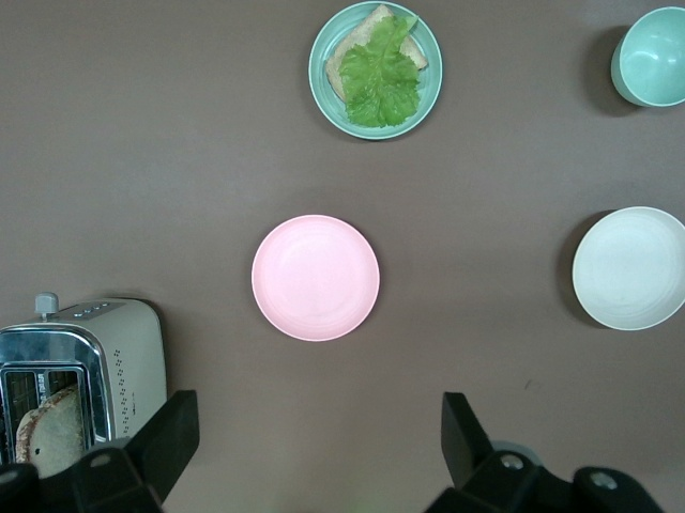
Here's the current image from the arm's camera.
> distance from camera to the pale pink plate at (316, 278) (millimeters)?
667 mm.
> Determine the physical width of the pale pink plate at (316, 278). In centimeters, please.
20 cm.
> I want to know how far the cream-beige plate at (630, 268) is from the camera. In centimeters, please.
65 cm.
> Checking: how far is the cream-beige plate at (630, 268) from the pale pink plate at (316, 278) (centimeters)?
50 cm.
